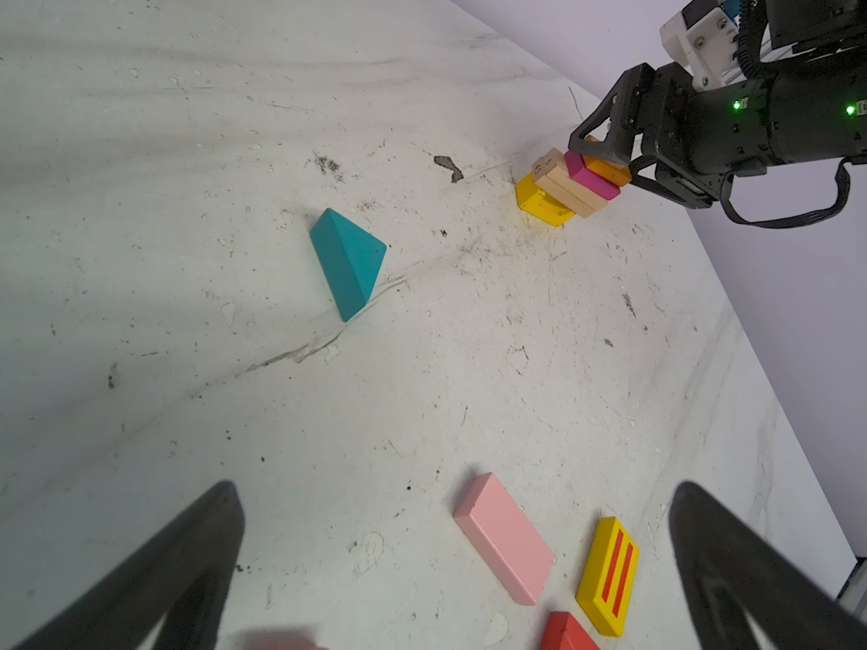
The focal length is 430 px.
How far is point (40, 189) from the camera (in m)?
0.190
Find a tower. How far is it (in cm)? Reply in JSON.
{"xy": [570, 190], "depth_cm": 40.8}
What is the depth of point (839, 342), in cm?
64.7
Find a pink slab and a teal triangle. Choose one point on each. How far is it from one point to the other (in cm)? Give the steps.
Pink slab: pixel (505, 538), depth ≈ 23.8 cm
Teal triangle: pixel (348, 262), depth ≈ 24.0 cm
Difference across the image ≈ 16.8 cm
Depth difference = 24.0 − 23.8 = 0.2 cm
Total distance = √(difference across the image² + depth difference²) = √(16.8² + 0.2²) = 16.8 cm
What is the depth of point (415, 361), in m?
0.271
